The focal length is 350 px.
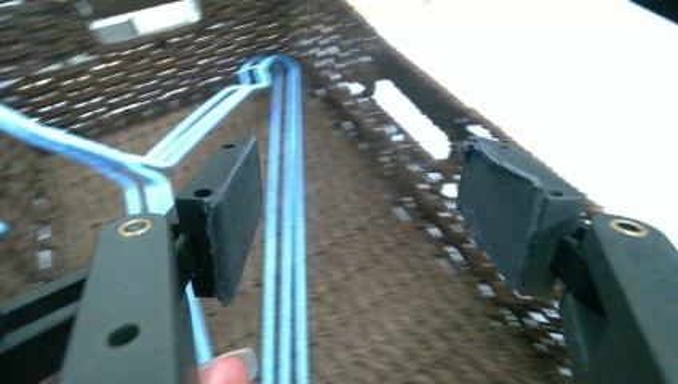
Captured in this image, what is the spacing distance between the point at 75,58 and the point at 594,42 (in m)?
0.58

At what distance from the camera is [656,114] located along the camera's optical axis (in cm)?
37.6

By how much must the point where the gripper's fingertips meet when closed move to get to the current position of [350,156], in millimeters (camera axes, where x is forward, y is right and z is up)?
(203, 6, 28)

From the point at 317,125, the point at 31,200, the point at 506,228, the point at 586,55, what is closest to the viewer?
the point at 506,228

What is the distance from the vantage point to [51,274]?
23.2 centimetres

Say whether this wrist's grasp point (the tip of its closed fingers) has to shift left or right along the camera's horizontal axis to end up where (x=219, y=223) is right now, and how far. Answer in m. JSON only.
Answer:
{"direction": "left", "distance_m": 0.032}

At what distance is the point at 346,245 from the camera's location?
10.23 inches

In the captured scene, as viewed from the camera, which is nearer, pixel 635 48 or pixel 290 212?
pixel 290 212

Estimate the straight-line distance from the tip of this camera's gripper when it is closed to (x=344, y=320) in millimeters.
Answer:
150

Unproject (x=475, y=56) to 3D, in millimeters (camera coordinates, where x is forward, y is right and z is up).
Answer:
(419, 166, 164)

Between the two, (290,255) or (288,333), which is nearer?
(288,333)

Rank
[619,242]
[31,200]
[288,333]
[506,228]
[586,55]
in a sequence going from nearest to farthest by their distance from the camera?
1. [619,242]
2. [506,228]
3. [288,333]
4. [31,200]
5. [586,55]

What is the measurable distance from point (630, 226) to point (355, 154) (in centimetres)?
24.8

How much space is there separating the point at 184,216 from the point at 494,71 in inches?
16.55

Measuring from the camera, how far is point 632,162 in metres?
0.33

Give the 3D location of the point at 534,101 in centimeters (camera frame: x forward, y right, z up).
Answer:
(37.7, 21.4, 9.9)

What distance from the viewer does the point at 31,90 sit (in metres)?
0.27

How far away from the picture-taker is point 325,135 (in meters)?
0.32

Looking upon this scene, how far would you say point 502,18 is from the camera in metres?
0.48

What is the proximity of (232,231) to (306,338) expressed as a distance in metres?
0.16

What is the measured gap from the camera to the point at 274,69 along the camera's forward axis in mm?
368

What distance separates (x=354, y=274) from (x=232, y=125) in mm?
180

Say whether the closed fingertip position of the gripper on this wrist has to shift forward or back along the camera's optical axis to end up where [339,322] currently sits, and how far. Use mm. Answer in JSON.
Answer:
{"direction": "forward", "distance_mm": 119}

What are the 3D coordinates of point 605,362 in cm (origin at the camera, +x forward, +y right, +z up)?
(6.0, 4.6, -3.0)

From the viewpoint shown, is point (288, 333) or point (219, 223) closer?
point (219, 223)

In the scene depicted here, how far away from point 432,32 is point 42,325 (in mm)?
478

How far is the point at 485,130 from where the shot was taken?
19.1 cm
